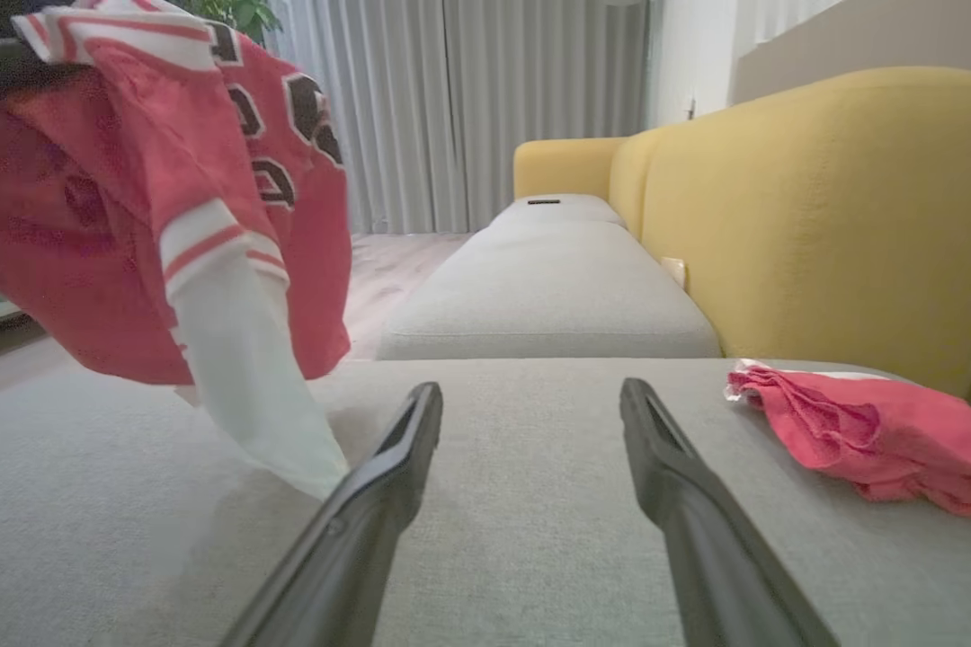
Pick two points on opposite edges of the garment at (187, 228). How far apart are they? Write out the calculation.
Real size ≈ 18.4 cm
Endpoints: (106, 372), (283, 61)
Size in pixels = √((283 − 106)² + (372 − 61)²) = 358 px
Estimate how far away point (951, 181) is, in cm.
48.6
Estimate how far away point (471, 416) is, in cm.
36.3
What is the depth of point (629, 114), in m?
3.419
